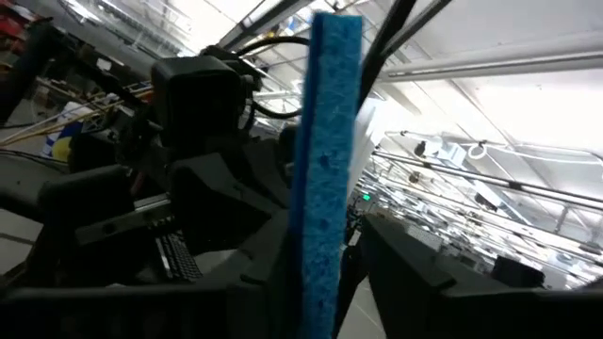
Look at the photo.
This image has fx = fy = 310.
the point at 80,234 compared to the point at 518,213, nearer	the point at 80,234
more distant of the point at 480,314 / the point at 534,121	the point at 534,121
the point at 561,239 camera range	4.33 meters
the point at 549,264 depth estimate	4.36 meters
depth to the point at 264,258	0.07 meters
